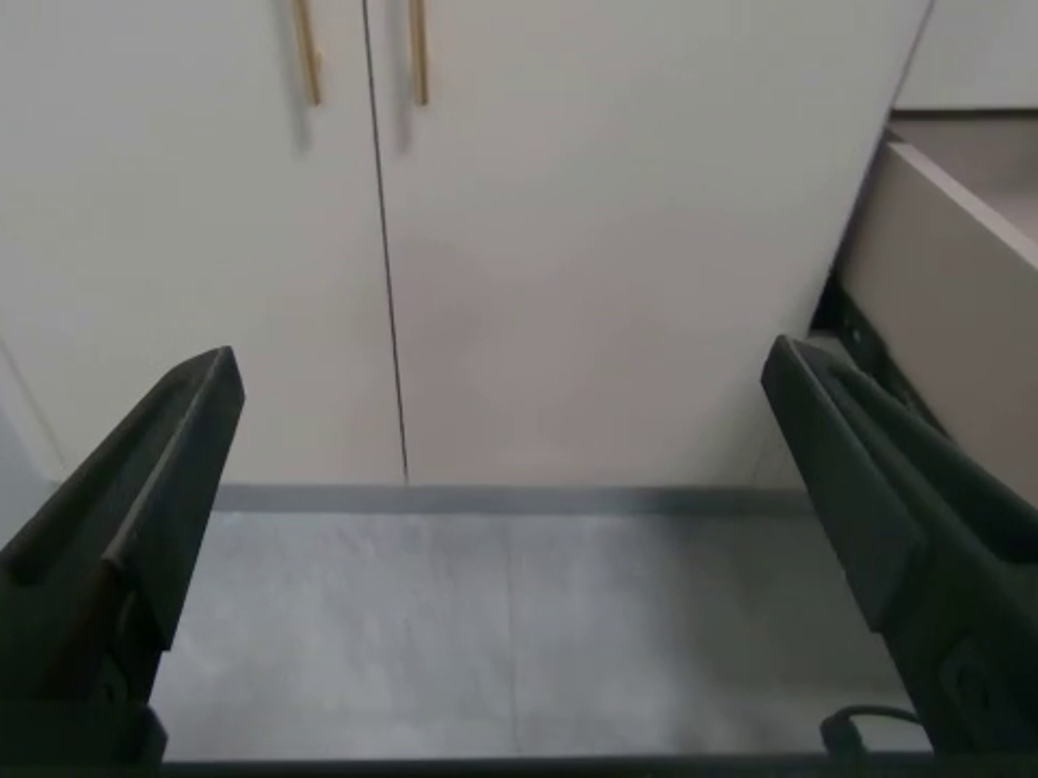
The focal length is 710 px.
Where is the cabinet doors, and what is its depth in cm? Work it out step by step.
Location: (587, 195)
Endpoints: (390, 243), (837, 243)
Size in the image = 837 - 390 = 447 px
Real size ≈ 40.3 cm
Distance from the camera = focal length * real size / size in the image = 710 * 40.3 / 447 = 64.0 cm
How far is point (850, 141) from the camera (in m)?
0.568
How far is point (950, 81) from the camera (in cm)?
53.7
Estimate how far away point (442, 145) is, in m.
0.575
